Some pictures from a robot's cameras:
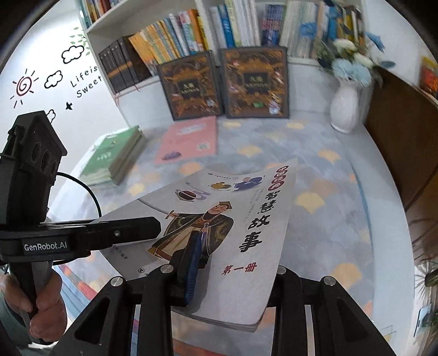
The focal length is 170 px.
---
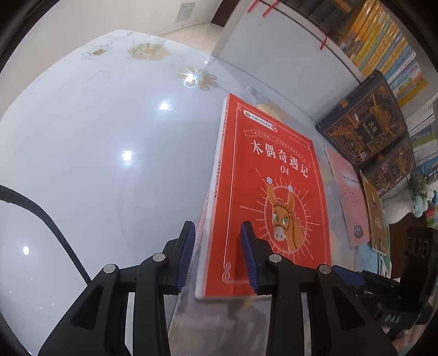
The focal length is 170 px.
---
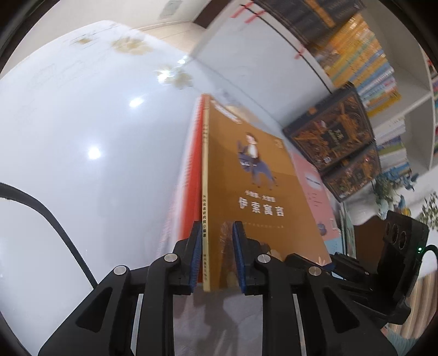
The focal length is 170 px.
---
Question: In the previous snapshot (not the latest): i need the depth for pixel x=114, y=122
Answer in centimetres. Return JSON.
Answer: {"value_cm": 14.8}

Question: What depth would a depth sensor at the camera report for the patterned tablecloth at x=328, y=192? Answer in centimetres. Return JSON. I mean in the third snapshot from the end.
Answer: {"value_cm": 27.4}

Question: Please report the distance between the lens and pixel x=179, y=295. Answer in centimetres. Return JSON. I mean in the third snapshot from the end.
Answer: {"value_cm": 6.5}

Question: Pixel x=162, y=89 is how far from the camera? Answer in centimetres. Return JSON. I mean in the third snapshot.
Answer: {"value_cm": 20.5}

